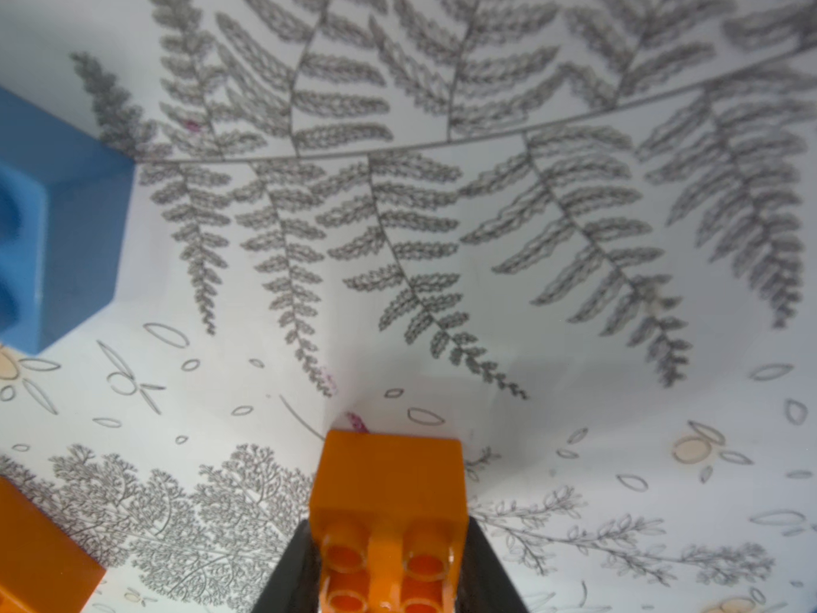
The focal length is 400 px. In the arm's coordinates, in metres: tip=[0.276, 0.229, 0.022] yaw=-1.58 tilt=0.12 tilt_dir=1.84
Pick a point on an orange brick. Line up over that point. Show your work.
Orange brick: pixel (388, 488)
Going straight down, the gripper lands at: (383, 539)
Offset right in the image ≈ 0.001 m
Offset up in the image ≈ 0.021 m
Image right, in the arm's axes = (cos(yaw), sin(yaw)) = (cos(-1.58), sin(-1.58)) = (-0.009, -1.000)
Image up, in the arm's axes = (-sin(yaw), cos(yaw)) = (1.000, -0.009)
Move = offset right × image right + offset up × image up = 0.001 × (-0.009, -1.000) + 0.021 × (1.000, -0.009) = (0.021, -0.001) m
Goal = tip + move = (0.276, 0.229) + (0.021, -0.001) = (0.297, 0.228) m
Length of the move = √(0.021² + (-0.001)²) = 0.021 m
Lined up before moving (within 0.02 m)? 0.021 ≥ 0.02, so no
